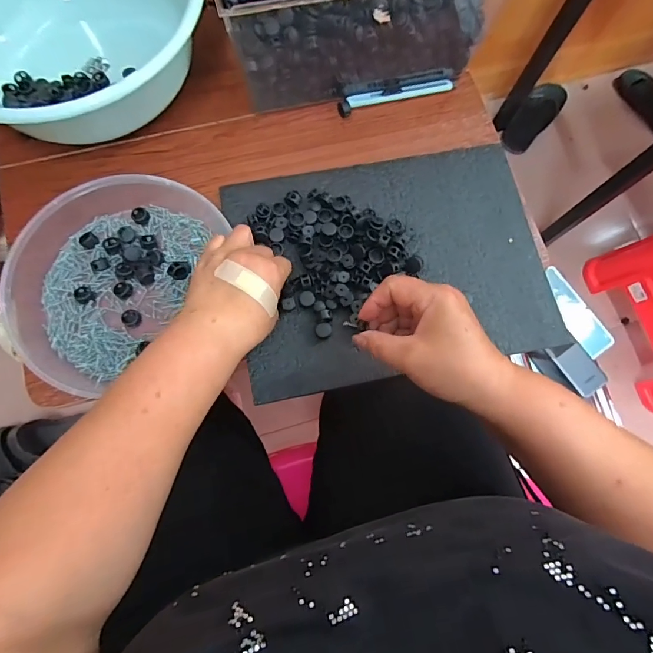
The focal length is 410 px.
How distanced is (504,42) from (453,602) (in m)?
1.30

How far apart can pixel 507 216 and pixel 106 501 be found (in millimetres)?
469

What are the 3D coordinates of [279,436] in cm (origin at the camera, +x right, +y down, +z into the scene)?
(-10.8, 25.1, 93.9)

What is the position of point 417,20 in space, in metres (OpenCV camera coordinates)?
(0.099, -0.332, 0.451)

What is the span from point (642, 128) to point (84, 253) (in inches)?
54.65

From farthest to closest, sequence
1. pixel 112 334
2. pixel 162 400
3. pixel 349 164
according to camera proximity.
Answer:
1. pixel 349 164
2. pixel 112 334
3. pixel 162 400

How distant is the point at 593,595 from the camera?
16.8cm

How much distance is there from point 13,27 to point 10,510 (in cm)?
55.7

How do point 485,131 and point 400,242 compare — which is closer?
point 400,242

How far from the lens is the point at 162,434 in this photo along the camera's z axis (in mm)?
269

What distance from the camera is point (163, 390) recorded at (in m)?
0.28

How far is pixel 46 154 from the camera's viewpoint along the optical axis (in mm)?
499

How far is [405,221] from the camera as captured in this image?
467 millimetres

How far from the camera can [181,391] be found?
285 millimetres

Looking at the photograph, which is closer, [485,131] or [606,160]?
[485,131]

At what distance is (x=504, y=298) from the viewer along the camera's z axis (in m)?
0.45

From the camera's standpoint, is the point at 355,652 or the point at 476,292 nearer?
the point at 355,652

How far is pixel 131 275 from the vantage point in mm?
438

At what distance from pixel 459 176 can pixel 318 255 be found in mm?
198

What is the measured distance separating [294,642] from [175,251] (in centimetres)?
38.4

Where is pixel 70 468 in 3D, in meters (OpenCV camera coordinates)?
(-0.151, 0.084, 0.242)

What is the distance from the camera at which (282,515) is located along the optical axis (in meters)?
0.46

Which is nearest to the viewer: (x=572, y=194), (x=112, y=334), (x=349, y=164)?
(x=112, y=334)
